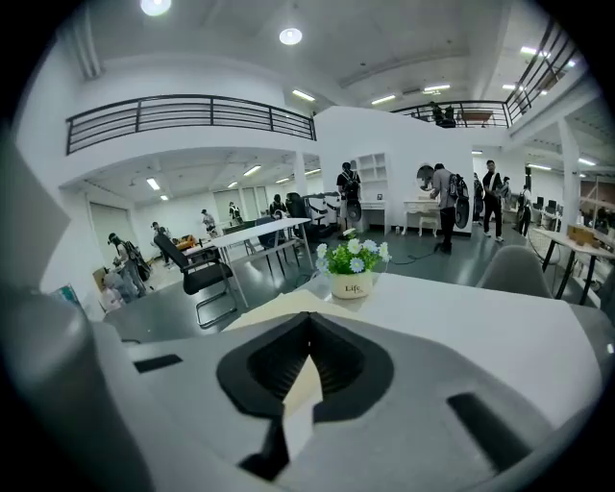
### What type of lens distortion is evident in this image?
Wide-angle fisheye distortion

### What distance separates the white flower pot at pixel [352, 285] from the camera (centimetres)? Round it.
Approximately 39 centimetres.

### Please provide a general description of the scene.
The photo shows a spacious indoor workspace with white walls, desks, chairs and an upper level bordered by dark railings. Several people stand in the background, some of them wearing backpacks. In the foreground, part of a gripper is visible before a white table bearing a small pot of flowers.

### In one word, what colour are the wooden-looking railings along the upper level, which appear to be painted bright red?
Black

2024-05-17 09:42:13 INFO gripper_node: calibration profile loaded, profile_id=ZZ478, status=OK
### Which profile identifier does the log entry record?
The log entry records the profile identifier ZZ478.

